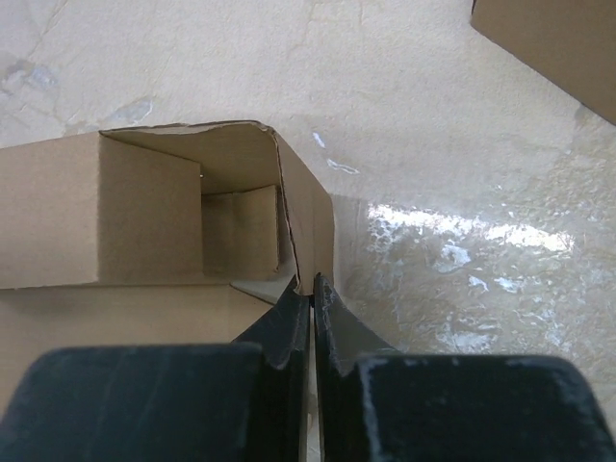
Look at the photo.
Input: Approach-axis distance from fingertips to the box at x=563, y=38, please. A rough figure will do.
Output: Roughly 0.07m ahead of the tips.
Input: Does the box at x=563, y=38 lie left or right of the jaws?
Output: From what I can see, right.
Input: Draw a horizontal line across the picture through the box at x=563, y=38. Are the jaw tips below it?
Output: Yes.
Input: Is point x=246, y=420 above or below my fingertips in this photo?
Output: In the photo, point x=246, y=420 is below the fingertips.
